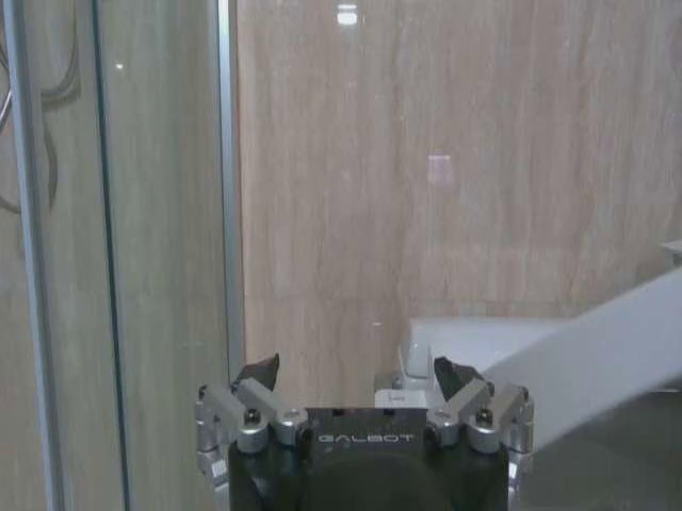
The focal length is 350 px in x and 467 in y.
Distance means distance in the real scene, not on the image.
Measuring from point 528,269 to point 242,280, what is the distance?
633 mm

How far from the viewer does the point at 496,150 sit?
74.2 centimetres

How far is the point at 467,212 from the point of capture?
745 mm

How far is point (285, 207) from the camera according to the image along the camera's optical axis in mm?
767

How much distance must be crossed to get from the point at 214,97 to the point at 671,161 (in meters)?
0.968

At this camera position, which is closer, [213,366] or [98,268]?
[98,268]

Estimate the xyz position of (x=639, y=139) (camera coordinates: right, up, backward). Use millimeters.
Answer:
(633, 184, -721)

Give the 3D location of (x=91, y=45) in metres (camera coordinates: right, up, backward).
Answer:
(-0.281, 0.175, -0.376)

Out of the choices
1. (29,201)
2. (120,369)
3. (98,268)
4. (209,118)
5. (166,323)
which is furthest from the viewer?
(209,118)

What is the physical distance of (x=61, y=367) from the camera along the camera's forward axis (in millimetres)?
361

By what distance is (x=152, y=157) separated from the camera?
1.641 ft

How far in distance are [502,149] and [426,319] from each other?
326mm

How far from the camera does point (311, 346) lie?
762 mm

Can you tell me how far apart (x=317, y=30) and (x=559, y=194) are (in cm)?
59.8

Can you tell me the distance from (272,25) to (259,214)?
31.9 centimetres

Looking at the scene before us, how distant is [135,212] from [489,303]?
26.64 inches

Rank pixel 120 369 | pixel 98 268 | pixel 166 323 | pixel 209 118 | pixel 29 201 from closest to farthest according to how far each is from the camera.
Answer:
pixel 29 201 < pixel 98 268 < pixel 120 369 < pixel 166 323 < pixel 209 118

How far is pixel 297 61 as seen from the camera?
76.2 cm

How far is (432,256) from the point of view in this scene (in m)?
0.749

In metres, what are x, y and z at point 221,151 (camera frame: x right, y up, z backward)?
(-0.262, 0.166, -0.726)

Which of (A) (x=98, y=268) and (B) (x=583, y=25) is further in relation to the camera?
(B) (x=583, y=25)

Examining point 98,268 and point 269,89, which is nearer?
point 98,268

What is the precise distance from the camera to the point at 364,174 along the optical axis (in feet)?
2.489
